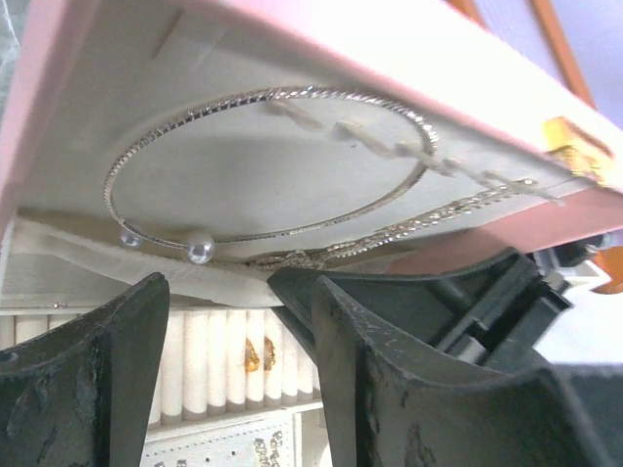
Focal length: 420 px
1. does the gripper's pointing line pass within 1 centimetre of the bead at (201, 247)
no
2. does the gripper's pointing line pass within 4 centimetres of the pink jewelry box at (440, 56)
no
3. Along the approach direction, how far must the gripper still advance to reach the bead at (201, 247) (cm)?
Counting only the direction the gripper points, the bead at (201, 247) is ahead of the jaw tips by 3.0 centimetres.
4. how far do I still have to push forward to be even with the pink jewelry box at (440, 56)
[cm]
Along the tool axis, the pink jewelry box at (440, 56) sits beyond the tool tip by 1.3 centimetres.
